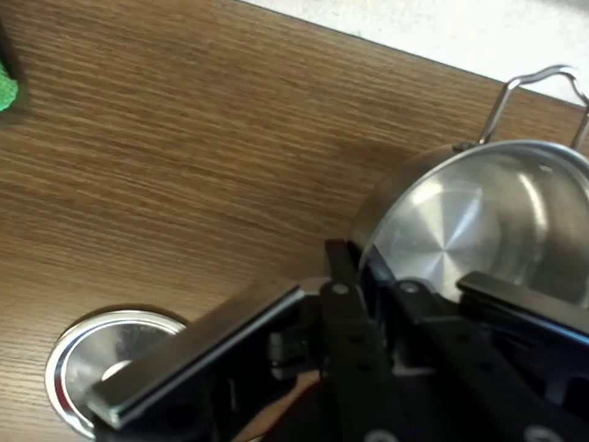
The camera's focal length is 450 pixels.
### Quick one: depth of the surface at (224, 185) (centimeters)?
22.2 cm

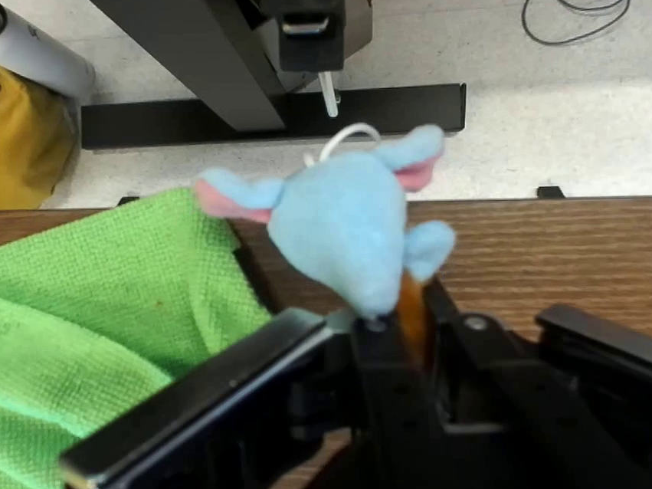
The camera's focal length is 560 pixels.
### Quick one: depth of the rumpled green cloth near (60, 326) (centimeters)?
19.5 cm

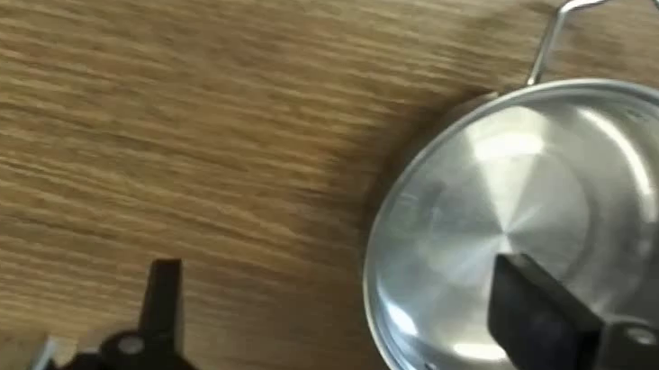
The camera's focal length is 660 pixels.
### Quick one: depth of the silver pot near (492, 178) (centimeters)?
19.9 cm

